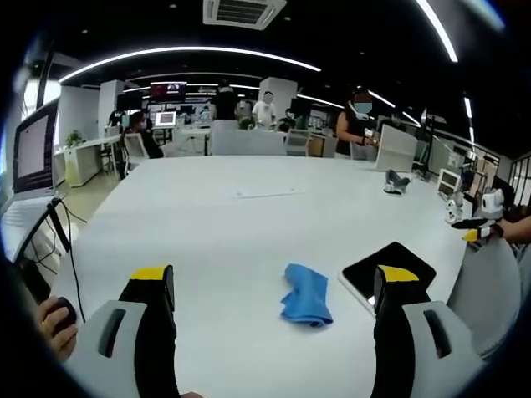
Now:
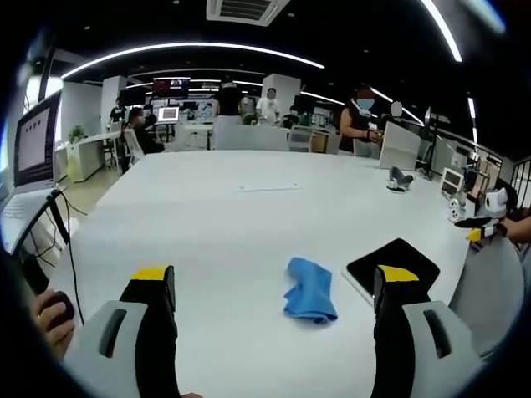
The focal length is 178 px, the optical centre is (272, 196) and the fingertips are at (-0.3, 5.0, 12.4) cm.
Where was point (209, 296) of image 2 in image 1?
[208, 300]
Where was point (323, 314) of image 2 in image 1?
[319, 318]
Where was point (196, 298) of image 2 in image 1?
[194, 302]
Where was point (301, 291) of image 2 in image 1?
[297, 296]
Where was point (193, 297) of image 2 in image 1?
[192, 301]
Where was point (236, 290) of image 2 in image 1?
[234, 295]
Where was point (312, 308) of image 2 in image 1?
[308, 312]
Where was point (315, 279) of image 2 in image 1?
[311, 284]
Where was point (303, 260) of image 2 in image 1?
[300, 266]
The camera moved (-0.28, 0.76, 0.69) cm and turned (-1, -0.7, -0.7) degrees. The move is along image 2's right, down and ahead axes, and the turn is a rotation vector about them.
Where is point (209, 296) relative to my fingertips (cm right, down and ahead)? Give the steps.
Match in image 1: (208, 300)
Lens distortion: too large to triangulate
Depth ~ 22.1 cm
Right of the camera ~ -9.4 cm
Down from the camera ~ 14.8 cm
Offset = (right, down, depth) - fingertips = (-9.4, 14.8, 22.1) - (-0.3, 5.0, 12.4) = (-9.1, 9.8, 9.7) cm
Between the fingers? no
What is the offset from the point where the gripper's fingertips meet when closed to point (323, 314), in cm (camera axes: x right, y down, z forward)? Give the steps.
Match in image 1: (319, 318)
Lens distortion: too large to triangulate
Depth ~ 18.7 cm
Right of the camera ~ 6.6 cm
Down from the camera ~ 15.4 cm
Offset = (right, down, depth) - fingertips = (6.6, 15.4, 18.7) - (-0.3, 5.0, 12.4) = (6.9, 10.4, 6.3) cm
Between the fingers? no
